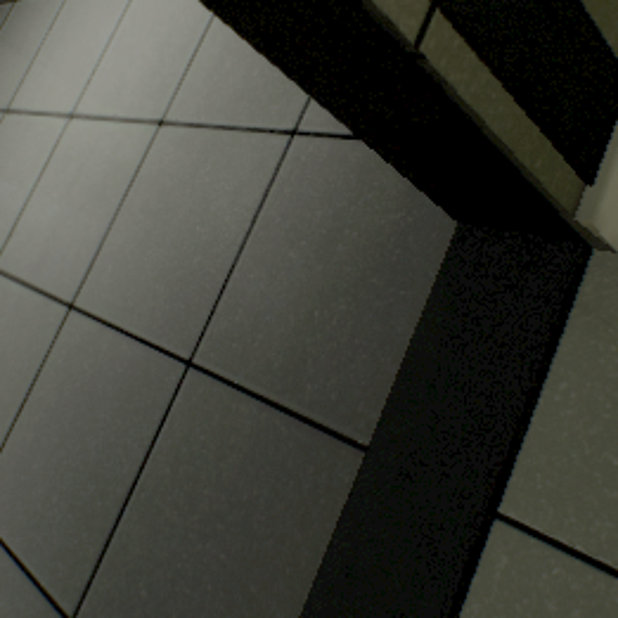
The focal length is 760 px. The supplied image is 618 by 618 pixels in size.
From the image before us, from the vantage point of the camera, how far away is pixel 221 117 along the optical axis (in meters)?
1.69

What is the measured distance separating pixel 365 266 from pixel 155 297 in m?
0.55

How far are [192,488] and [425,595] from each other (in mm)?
499

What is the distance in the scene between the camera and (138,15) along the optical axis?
2.17 m

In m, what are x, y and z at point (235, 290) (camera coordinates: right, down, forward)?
(-0.14, -0.04, 1.45)

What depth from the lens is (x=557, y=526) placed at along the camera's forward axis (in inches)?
36.5

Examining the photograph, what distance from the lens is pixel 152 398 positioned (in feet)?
4.88

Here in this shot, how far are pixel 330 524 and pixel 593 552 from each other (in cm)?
38

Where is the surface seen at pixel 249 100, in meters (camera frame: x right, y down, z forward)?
(-0.13, -0.47, 1.64)

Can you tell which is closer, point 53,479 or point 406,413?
point 406,413

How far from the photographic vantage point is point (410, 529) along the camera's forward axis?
1.01 metres

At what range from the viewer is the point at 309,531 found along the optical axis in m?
1.15

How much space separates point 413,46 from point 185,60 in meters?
1.35

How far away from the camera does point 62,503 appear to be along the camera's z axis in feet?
5.09

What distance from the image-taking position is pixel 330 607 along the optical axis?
3.45ft

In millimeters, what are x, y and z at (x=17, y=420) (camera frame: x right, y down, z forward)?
(-676, 248, 1774)

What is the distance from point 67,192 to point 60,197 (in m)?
0.03

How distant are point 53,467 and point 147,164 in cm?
73

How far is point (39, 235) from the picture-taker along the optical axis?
205 cm
